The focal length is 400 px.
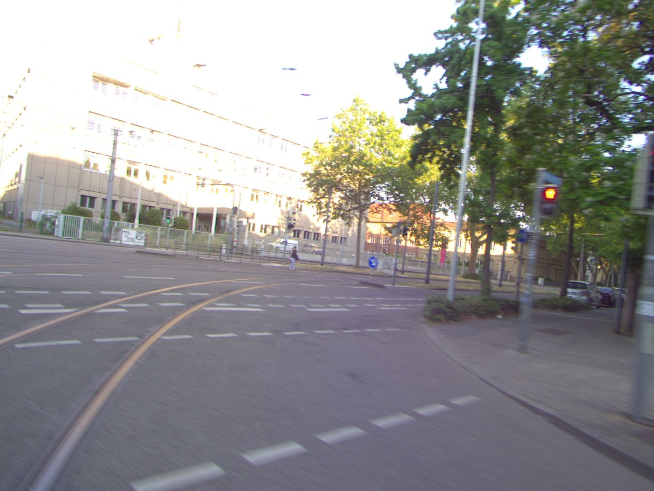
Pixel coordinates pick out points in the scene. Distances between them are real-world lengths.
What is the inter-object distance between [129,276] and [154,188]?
4642 cm

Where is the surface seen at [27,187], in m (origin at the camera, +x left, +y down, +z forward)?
(33.82, -6.28, 47.39)

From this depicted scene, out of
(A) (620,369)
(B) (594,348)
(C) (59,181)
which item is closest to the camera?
(A) (620,369)

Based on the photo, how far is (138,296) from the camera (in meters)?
9.79

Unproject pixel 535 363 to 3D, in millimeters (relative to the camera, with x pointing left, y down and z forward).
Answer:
(-3774, 2052, 7079)

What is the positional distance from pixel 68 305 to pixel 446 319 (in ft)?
28.7

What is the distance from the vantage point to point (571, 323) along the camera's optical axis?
1415 cm

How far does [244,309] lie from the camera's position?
9.65 meters

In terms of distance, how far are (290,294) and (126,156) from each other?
4859cm

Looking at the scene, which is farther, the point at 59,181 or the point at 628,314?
the point at 59,181

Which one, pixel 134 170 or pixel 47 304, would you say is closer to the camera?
pixel 47 304

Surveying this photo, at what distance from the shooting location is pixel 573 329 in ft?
39.6

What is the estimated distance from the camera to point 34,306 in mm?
7370

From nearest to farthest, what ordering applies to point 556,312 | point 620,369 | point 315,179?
point 620,369
point 556,312
point 315,179

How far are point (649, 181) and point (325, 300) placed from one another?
10.4m

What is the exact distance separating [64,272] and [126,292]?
175 inches

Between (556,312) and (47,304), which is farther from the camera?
(556,312)

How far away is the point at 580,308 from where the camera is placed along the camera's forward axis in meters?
20.1

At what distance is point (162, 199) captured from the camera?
57.3 meters

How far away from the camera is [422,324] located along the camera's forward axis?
34.8 ft

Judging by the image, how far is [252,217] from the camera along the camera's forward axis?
55.5 m

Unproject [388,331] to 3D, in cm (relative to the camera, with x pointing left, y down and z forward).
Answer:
(-146, 194, 942)

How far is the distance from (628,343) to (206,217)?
5442 cm
